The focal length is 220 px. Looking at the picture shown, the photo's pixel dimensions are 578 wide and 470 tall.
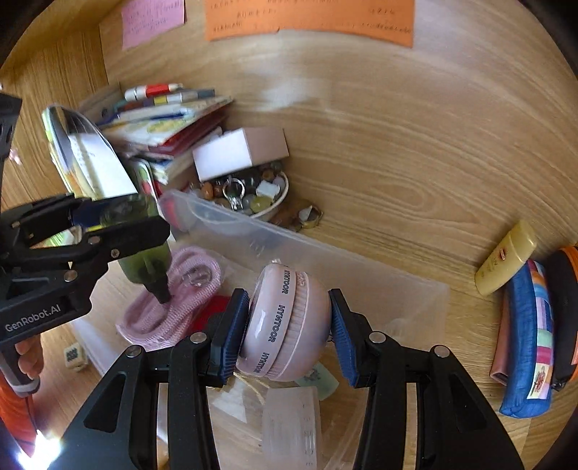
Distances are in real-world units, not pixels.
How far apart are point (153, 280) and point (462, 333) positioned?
0.290m

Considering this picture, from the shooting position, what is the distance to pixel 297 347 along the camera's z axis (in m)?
0.085

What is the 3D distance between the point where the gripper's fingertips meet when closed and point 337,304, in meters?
0.040

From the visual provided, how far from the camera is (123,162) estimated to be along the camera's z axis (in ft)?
0.578

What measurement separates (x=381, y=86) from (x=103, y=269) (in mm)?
236

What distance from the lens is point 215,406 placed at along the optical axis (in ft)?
0.449

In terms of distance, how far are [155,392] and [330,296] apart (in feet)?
0.294

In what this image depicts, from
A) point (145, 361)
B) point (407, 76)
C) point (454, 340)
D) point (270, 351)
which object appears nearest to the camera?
point (145, 361)

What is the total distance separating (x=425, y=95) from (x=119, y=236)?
24.2 cm

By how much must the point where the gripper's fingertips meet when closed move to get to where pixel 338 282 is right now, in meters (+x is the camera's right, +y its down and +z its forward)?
(0.040, -0.003, 0.040)

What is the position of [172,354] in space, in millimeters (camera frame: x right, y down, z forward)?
(-40, 40, 63)

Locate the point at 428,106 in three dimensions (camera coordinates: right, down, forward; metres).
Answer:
(0.125, -0.117, 0.138)

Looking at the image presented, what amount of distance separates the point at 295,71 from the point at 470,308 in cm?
31.2

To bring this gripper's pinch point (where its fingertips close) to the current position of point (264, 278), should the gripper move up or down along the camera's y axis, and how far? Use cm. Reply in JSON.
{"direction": "up", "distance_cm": 1.9}

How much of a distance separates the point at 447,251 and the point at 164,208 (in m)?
0.330

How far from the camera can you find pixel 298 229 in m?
0.263

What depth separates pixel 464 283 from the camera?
0.202 m

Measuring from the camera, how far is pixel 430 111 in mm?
141

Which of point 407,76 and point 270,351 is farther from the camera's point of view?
point 407,76

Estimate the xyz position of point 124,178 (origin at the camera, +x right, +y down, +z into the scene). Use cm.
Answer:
(-16.7, -6.4, 18.2)

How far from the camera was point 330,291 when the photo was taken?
10.7cm

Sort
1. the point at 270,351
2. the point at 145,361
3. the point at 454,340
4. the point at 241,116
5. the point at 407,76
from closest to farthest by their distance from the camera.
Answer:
the point at 145,361
the point at 270,351
the point at 407,76
the point at 454,340
the point at 241,116

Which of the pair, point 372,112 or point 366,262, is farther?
point 372,112

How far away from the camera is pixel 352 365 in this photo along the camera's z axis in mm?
65

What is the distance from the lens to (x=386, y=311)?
6.60 inches

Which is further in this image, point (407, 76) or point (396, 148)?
point (396, 148)

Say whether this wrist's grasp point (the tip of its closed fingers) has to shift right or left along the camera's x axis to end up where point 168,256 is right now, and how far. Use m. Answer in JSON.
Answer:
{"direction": "left", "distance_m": 0.087}
